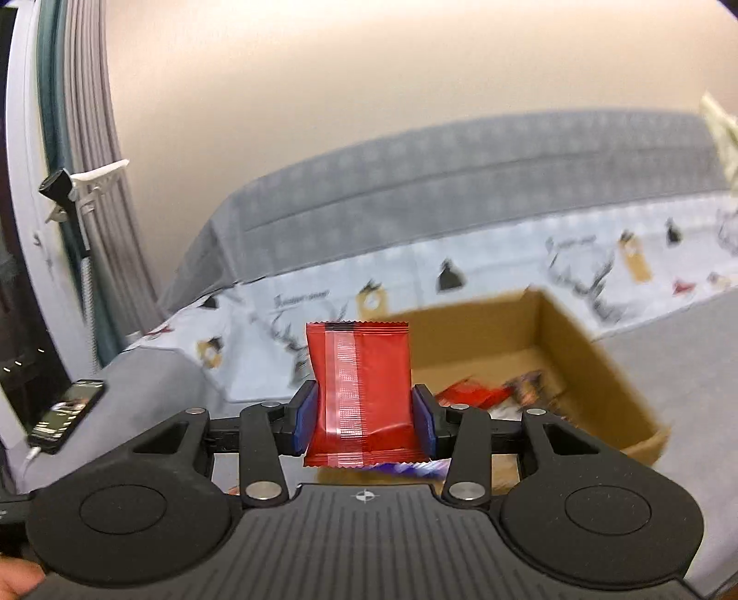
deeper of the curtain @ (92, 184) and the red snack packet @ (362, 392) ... the curtain
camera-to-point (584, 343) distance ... 339 millimeters
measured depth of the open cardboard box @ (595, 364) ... 310 millimeters
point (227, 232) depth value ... 790 millimeters
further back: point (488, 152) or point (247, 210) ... point (247, 210)
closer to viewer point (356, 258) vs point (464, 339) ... point (464, 339)
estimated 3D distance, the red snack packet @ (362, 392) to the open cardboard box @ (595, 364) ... 313 millimeters
